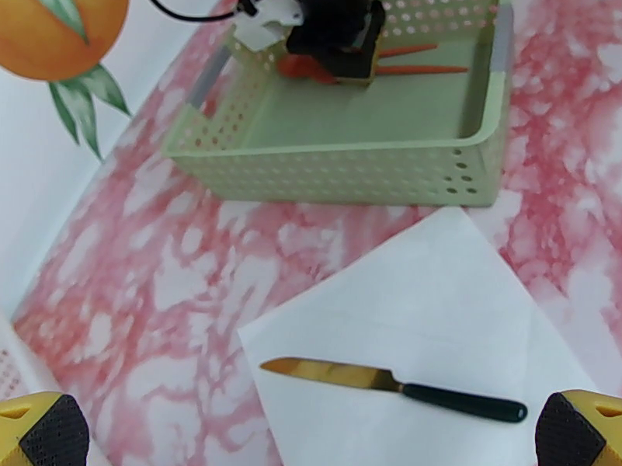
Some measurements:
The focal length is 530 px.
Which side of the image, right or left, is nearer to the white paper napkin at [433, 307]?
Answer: right
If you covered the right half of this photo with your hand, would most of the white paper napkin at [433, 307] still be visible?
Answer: no
